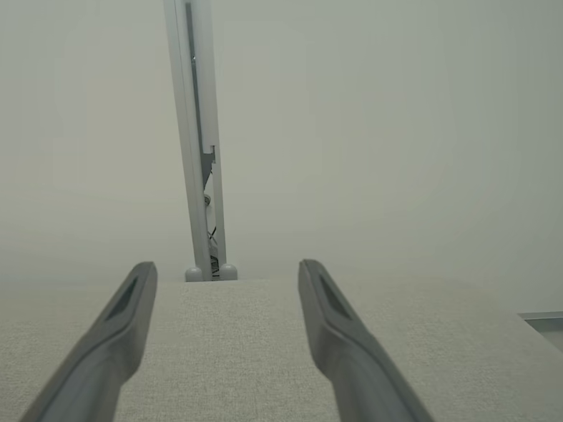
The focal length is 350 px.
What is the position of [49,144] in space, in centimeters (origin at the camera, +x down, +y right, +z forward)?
(-13.0, -44.0, 62.2)

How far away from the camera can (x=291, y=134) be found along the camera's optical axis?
2.276 ft

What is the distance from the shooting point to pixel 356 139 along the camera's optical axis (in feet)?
2.343

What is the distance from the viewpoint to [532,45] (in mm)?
697

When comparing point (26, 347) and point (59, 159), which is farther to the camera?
point (59, 159)

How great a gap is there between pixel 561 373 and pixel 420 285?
0.551ft

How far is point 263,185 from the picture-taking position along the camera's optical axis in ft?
2.367

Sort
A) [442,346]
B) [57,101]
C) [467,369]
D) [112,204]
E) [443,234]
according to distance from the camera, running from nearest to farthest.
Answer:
[467,369] < [442,346] < [57,101] < [112,204] < [443,234]

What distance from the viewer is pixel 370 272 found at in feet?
2.696

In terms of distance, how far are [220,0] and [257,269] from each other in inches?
20.36

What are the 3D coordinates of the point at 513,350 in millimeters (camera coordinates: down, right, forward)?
(138, 227, 373)

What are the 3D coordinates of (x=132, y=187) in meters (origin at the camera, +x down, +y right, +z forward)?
(-0.049, -0.297, 0.677)

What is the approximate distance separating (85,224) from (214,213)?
27.2cm

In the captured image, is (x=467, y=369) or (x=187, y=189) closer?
(x=467, y=369)

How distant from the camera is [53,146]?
24.60 inches

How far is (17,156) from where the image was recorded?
61.7 cm

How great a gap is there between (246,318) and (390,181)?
47.8 centimetres

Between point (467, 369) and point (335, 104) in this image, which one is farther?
point (335, 104)

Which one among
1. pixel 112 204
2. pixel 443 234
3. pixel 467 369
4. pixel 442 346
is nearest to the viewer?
pixel 467 369

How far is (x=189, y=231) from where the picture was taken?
730 mm

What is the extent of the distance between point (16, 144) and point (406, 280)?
713mm

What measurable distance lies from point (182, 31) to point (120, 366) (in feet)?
2.137

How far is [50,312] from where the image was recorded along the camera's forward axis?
38.0cm
